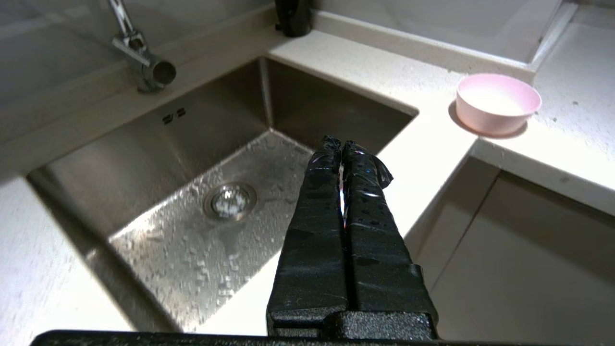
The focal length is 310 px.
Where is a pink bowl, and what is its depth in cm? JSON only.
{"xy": [498, 100], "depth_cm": 52.2}
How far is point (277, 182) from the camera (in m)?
0.72
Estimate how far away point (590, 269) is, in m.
0.48
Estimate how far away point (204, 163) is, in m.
0.73
